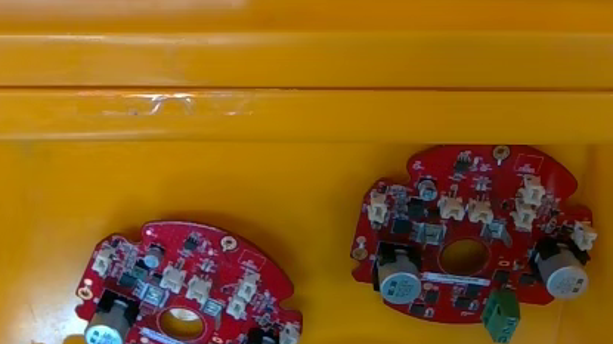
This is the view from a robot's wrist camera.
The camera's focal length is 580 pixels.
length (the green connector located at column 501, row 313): 0.8 inches
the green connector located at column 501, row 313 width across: 0.5 inches
